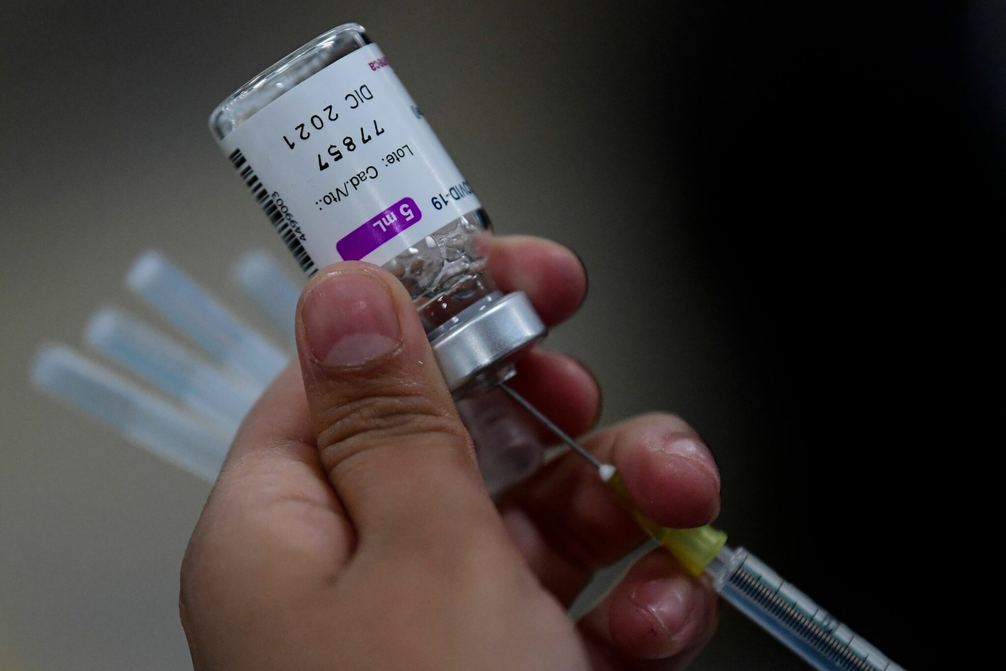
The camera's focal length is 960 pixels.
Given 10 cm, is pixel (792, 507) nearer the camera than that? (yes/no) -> no
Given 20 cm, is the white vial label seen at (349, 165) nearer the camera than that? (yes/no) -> yes
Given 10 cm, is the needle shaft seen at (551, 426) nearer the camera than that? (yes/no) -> no
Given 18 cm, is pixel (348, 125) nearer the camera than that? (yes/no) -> yes
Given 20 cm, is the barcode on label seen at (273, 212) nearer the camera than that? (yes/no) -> yes
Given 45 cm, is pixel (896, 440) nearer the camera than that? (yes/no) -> yes
